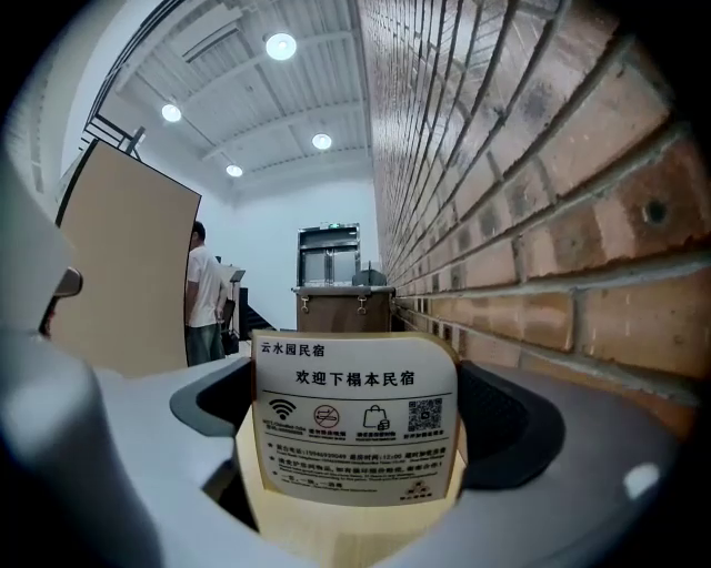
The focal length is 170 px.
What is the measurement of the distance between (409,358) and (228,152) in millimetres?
6659

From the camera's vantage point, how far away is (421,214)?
478 mm

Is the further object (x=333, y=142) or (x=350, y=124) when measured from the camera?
(x=333, y=142)

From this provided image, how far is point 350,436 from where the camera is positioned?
2.42 inches

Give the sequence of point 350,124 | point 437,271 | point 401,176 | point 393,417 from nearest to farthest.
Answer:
point 393,417 < point 437,271 < point 401,176 < point 350,124

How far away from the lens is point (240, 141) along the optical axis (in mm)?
3442

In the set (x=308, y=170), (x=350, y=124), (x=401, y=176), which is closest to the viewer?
(x=401, y=176)

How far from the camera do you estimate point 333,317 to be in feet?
2.028

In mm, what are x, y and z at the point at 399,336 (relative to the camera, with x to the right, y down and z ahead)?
(21, 26, 75)

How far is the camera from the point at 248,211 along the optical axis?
4.913 m

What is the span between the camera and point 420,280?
54.3cm

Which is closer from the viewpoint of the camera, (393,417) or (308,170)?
(393,417)

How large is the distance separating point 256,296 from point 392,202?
196.69 inches

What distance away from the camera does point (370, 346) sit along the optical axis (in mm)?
75

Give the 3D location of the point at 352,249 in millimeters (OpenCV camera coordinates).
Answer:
(-40, -880, 4561)

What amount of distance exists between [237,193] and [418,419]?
7.343 meters

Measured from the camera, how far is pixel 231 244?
488.6 centimetres

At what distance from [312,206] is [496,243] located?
205.31 inches

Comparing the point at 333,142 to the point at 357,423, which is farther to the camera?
the point at 333,142

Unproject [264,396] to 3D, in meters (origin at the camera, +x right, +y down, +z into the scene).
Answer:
(-0.046, 0.060, 0.071)

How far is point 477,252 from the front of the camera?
21.4 cm

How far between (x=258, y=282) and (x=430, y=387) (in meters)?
5.536

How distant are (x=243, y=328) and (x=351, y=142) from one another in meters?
6.029
